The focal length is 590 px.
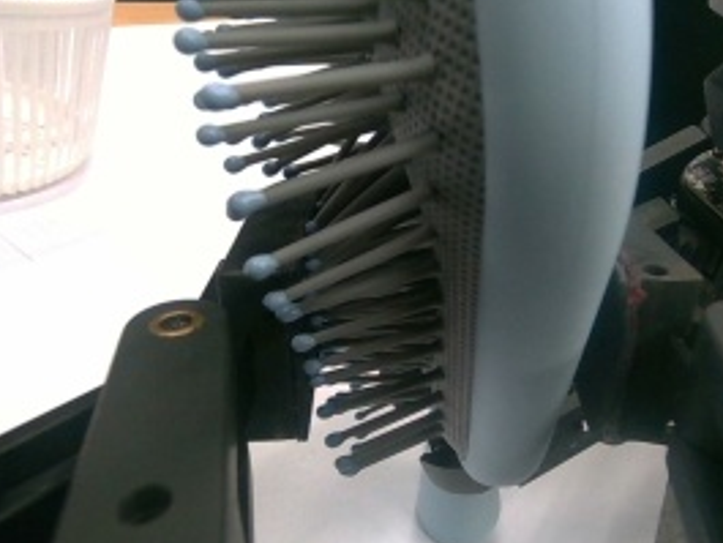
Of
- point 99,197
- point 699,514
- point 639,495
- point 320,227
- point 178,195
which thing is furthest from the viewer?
point 178,195

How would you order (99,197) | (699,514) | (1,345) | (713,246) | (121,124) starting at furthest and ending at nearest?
(121,124)
(99,197)
(1,345)
(713,246)
(699,514)

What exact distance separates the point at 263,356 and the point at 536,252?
4.2 cm

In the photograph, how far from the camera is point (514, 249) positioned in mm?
67

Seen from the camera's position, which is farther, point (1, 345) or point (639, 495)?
point (639, 495)

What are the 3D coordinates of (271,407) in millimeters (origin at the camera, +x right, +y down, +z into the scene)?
(-13, 20, 89)

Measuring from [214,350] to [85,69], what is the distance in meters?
0.252

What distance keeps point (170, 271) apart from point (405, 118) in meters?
0.230

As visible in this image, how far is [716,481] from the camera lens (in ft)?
0.232

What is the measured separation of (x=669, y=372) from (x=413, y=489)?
0.163 m

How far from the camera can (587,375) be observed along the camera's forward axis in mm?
93

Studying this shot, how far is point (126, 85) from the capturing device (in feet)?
1.381

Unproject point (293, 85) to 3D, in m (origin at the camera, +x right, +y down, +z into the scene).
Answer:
(-0.008, -0.023, 0.074)

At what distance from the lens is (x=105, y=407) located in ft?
0.214

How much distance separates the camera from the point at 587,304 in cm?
7.3

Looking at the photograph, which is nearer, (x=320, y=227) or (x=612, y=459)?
(x=320, y=227)

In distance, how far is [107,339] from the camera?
0.794ft

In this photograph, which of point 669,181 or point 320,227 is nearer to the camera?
point 320,227

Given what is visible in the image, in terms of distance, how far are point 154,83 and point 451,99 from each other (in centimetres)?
42.0

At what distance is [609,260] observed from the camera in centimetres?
6.9

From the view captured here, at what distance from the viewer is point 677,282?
0.259ft

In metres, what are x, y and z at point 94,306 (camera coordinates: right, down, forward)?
(-0.110, 0.015, 0.253)
